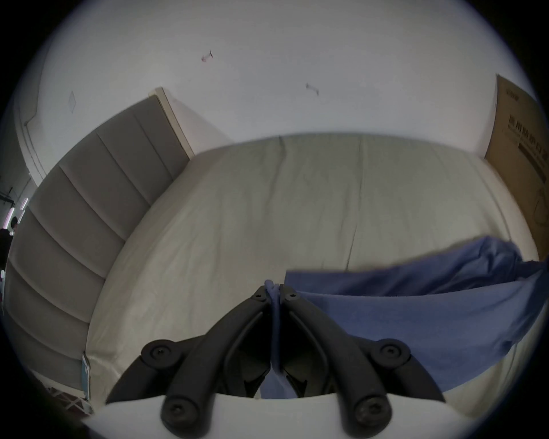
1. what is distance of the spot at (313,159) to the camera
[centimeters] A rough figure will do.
roughly 40 centimeters
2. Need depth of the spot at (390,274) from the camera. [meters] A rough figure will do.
roughly 0.18 meters
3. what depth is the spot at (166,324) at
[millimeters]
roughly 192 millimeters
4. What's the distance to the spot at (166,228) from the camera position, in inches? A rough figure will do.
roughly 14 inches
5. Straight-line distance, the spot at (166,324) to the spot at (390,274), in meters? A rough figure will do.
roughly 0.35 meters
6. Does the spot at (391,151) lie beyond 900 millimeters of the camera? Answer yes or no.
no
